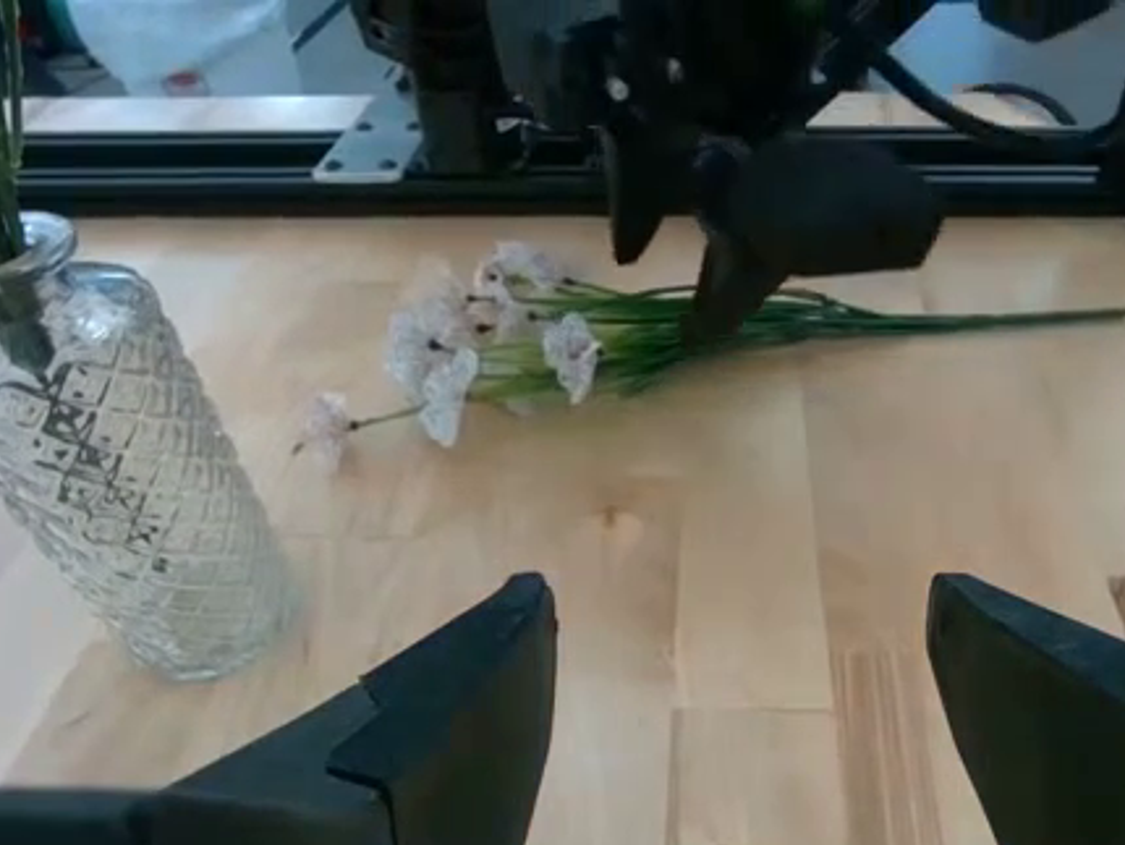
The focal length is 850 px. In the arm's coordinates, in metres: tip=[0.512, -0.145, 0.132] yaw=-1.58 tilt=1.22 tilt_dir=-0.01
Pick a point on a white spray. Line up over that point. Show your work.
White spray: at (610, 336)
Where the gripper would land: below the picture
Offset right in the picture ≈ -0.033 m
Offset up in the picture ≈ 0.231 m
Picture right, in the arm's axes = (cos(yaw), sin(yaw)) = (cos(-1.58), sin(-1.58)) = (-0.009, -1.000)
Picture up, in the arm's axes = (-sin(yaw), cos(yaw)) = (1.000, -0.009)
Move = offset right * picture right + offset up * picture up = -0.033 * (-0.009, -1.000) + 0.231 * (1.000, -0.009) = (0.231, 0.031) m
Target = tip + move = (0.512, -0.145) + (0.231, 0.031) = (0.743, -0.114) m
Length of the move = sqrt(0.231^2 + 0.031^2) = 0.233 m
Already lined up (within 0.02 m)? 0.233 >= 0.02, so no
